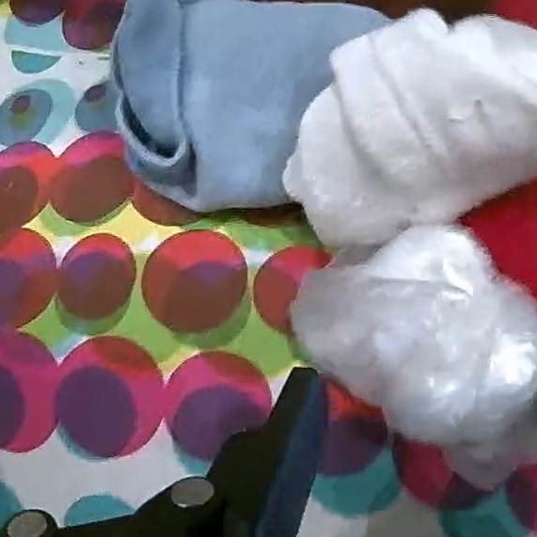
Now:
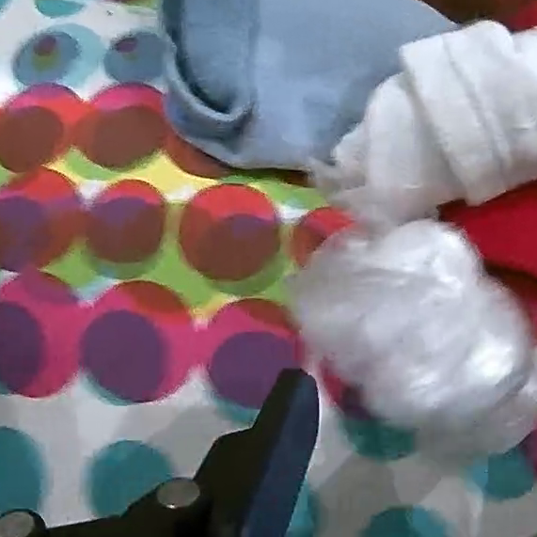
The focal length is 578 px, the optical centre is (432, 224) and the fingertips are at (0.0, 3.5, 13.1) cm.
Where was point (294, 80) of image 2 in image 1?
[233, 114]
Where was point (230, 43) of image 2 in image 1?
[165, 85]
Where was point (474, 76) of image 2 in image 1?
[396, 68]
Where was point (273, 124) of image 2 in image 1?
[217, 163]
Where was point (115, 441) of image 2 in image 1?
[89, 494]
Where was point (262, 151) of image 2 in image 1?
[213, 193]
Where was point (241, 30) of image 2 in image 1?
[172, 70]
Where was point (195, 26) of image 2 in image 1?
[131, 72]
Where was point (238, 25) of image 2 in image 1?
[169, 66]
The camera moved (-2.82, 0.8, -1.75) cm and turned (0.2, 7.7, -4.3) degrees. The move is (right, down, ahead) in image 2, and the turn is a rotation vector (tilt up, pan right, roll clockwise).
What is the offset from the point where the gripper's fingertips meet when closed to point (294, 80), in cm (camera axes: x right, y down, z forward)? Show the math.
In image 1: (233, 114)
Lens distortion: large, but it mostly cancels out here
Corrected for the turn = (233, 114) rotated by (-0.2, -7.7, 4.3) degrees = (151, 91)
Parallax in x = 151 - 294 = -143 px
Pixels from centre = 151 - 432 = -281 px
Depth = (focal length · move right - pixels from centre · move ahead) / parallax = (578 · (-2.82) - (-281) · (-1.75)) / (-143) = (-1629.96 - 491.75) / (-143) = -2121.71 / (-143) = 14.8 cm
Right of the camera ≈ -3.7 cm
Down from the camera ≈ -3.9 cm
From the fingertips = (right, down, depth) - fingertips = (-3.7, -3.9, 14.8) - (0.0, 3.5, 13.1) = (-3.7, -7.4, 1.7) cm
Is that point where the fingertips would close? no
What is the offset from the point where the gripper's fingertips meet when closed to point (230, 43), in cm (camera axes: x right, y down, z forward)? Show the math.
In image 1: (165, 85)
Lens distortion: large, but it mostly cancels out here
Corrected for the turn = (165, 85) rotated by (-0.2, -7.7, 4.3) degrees = (77, 53)
Parallax in x = 77 - 230 = -153 px
Pixels from centre = 77 - 432 = -355 px
Depth = (focal length · move right - pixels from centre · move ahead) / parallax = (578 · (-2.82) - (-355) · (-1.75)) / (-153) = (-1629.96 - 621.25) / (-153) = -2251.21 / (-153) = 14.7 cm
Right of the camera ≈ -5.6 cm
Down from the camera ≈ -5.0 cm
From the fingertips = (right, down, depth) - fingertips = (-5.6, -5.0, 14.7) - (0.0, 3.5, 13.1) = (-5.6, -8.5, 1.6) cm
Is that point where the fingertips would close? no
